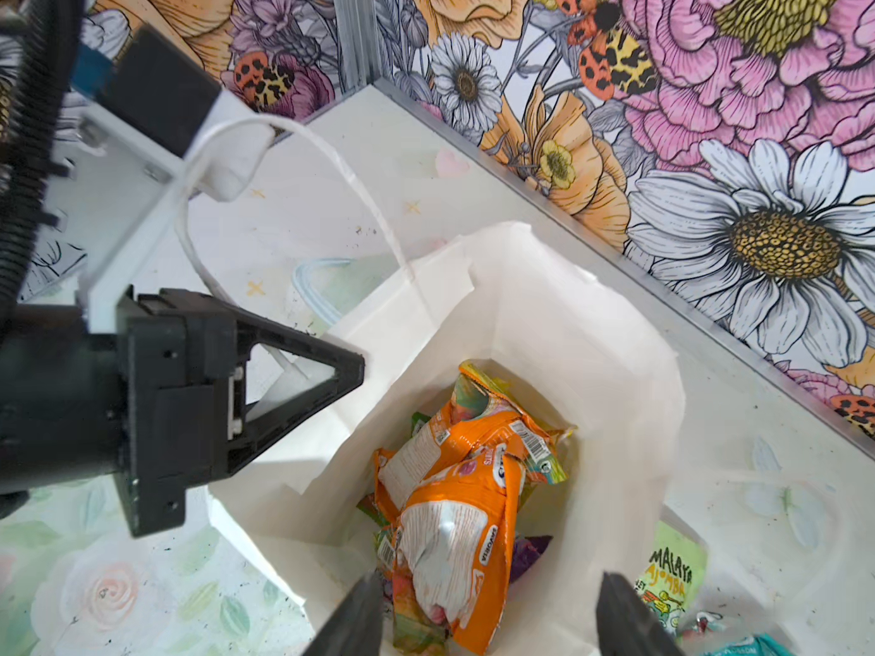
Does the pale green packet @ (674, 565) lie on the left-hand or right-hand side of the gripper?
A) right
B) left
-> A)
Say the depth of the pale green packet @ (674, 565).
A) 197.2 centimetres
B) 90.1 centimetres
C) 41.2 centimetres
-> C)
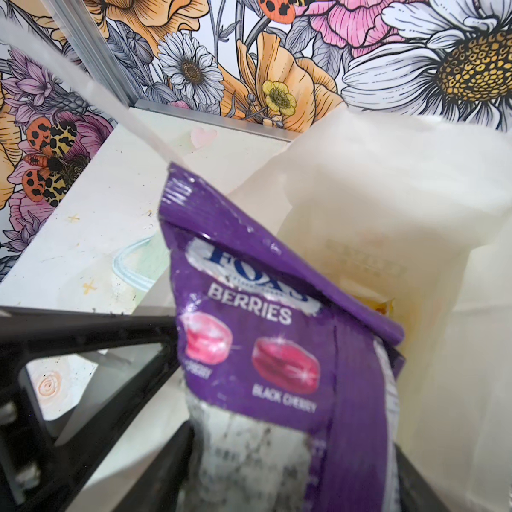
Say the depth of the purple snack packet @ (257, 336).
A) 7.8 centimetres
B) 12.6 centimetres
-> A)
